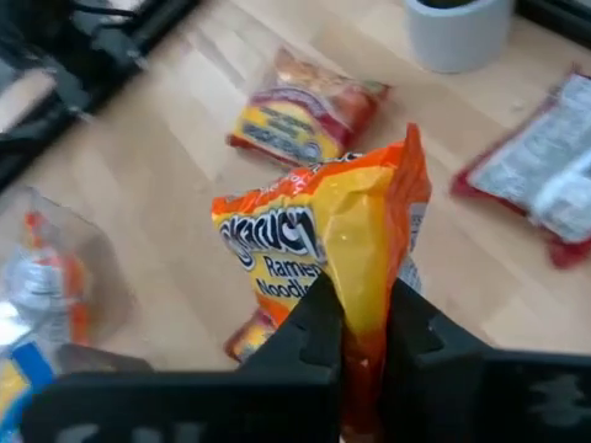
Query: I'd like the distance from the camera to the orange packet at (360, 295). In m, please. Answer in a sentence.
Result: The distance from the camera to the orange packet at (360, 295) is 0.078 metres.
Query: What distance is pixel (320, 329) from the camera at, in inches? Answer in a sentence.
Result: From where the picture was taken, pixel (320, 329) is about 2.8 inches away.
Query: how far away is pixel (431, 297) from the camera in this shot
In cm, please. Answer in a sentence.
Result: From the viewpoint of this photo, pixel (431, 297) is 32.2 centimetres away.
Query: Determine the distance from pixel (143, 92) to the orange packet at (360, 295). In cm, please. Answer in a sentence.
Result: Taking depth into account, pixel (143, 92) and the orange packet at (360, 295) are 54.4 centimetres apart.
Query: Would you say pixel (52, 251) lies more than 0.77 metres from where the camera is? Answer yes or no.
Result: no
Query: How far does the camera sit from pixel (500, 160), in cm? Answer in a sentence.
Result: Seen from the camera, pixel (500, 160) lies at a depth of 31.4 centimetres.
